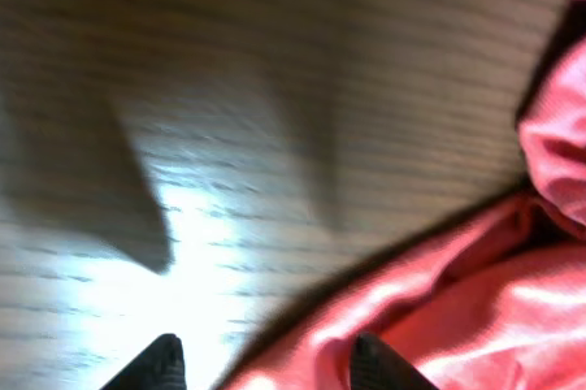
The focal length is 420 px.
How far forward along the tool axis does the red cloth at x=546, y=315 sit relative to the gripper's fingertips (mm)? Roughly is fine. About 29 millimeters.
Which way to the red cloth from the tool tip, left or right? For the red cloth, it's right.
